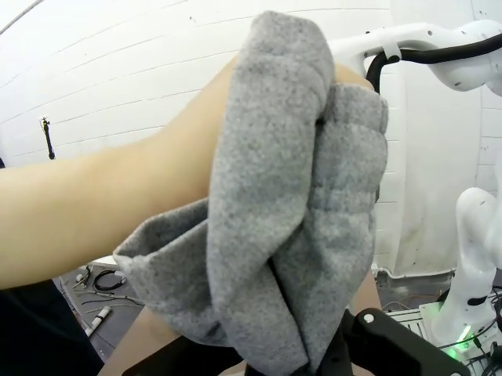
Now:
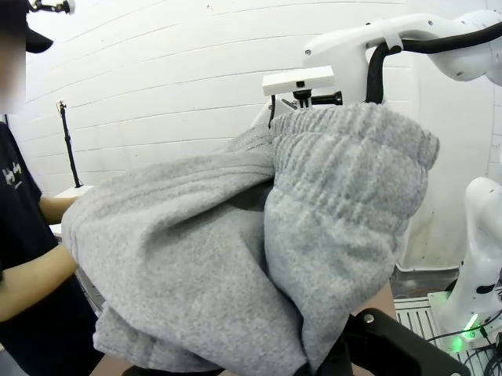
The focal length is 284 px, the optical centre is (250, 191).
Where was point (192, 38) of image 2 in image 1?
[175, 51]
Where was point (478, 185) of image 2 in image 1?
[469, 196]
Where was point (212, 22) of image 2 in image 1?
[195, 34]
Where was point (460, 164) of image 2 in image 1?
[449, 169]
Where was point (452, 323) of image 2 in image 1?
[445, 335]
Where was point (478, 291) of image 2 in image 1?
[469, 303]
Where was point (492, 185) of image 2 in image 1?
[483, 196]
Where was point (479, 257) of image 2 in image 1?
[471, 269]
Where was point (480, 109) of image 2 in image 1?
[467, 113]
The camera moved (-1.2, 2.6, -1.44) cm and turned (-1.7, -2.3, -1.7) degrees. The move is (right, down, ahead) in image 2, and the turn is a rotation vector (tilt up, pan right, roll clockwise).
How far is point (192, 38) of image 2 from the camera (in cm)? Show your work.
In image 1: (175, 51)
Lens distortion: too large to triangulate
Estimated depth ≈ 155.3 cm
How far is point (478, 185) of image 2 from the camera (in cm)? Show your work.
In image 1: (469, 196)
Lens distortion: too large to triangulate
Estimated depth ≈ 51.8 cm
